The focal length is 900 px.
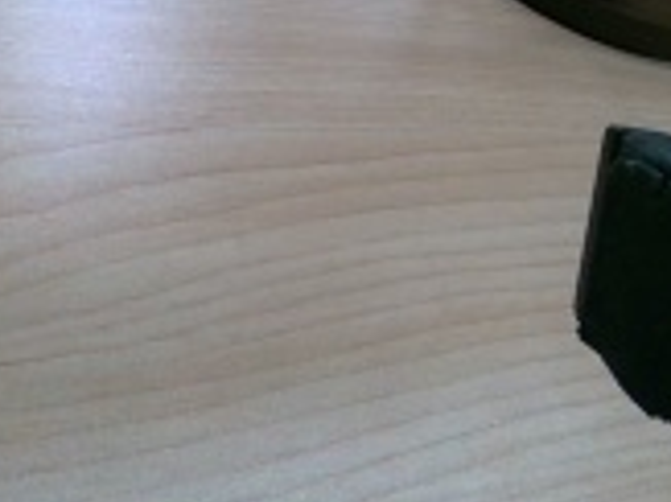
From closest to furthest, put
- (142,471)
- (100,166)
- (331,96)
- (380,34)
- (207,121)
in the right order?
(142,471) < (100,166) < (207,121) < (331,96) < (380,34)

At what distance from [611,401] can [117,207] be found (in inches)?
3.91

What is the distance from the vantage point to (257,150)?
0.644 feet

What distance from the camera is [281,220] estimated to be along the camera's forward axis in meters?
0.18

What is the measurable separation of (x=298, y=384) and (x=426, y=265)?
0.151ft

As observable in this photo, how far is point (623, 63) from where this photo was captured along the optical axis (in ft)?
0.95

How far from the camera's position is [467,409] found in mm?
169

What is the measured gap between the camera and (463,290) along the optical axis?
0.19 m

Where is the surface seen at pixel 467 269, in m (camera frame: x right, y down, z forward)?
(0.026, 0.003, 0.195)

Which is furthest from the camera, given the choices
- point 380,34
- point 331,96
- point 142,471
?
point 380,34

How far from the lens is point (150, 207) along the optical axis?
0.565 ft

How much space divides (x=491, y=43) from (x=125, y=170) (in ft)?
0.44

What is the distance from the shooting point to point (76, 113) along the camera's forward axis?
0.598 feet

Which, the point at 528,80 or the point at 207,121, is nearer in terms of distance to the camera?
the point at 207,121

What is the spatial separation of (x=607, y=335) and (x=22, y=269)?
0.308 feet

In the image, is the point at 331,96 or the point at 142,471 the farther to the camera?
the point at 331,96

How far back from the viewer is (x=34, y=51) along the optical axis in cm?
19.1

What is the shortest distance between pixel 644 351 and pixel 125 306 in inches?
3.36

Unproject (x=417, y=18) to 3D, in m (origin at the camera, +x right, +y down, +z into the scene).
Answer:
(0.023, -0.068, 0.264)

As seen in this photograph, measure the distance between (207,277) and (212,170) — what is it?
3.0 centimetres

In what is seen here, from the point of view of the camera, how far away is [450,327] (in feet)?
0.59

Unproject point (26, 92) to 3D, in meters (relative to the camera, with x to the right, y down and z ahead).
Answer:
(-0.065, -0.033, 0.180)
